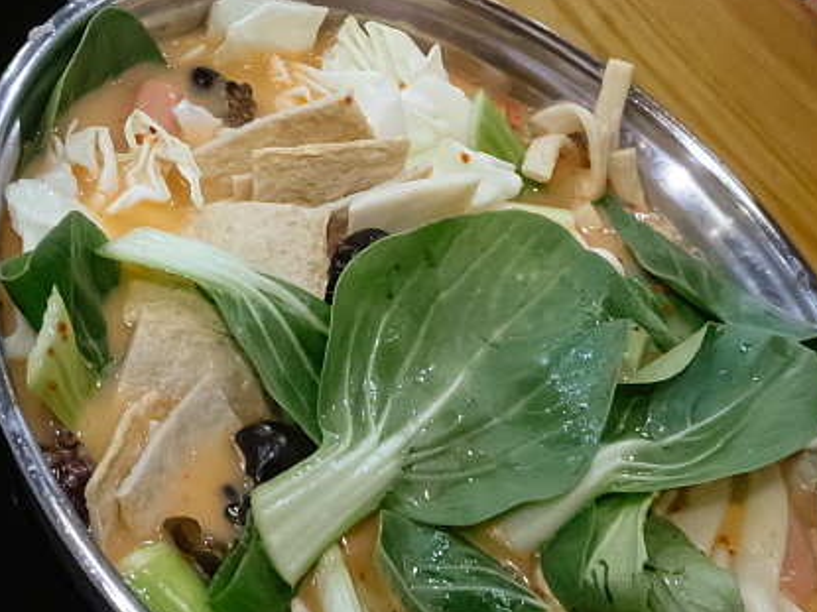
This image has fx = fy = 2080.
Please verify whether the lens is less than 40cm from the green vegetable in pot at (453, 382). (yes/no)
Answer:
no
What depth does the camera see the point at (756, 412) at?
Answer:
50.0cm
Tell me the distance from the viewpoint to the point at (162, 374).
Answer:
49.0cm
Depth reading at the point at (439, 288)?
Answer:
50.0cm
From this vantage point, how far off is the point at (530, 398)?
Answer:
48.7cm
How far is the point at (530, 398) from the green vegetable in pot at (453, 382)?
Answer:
1.8cm
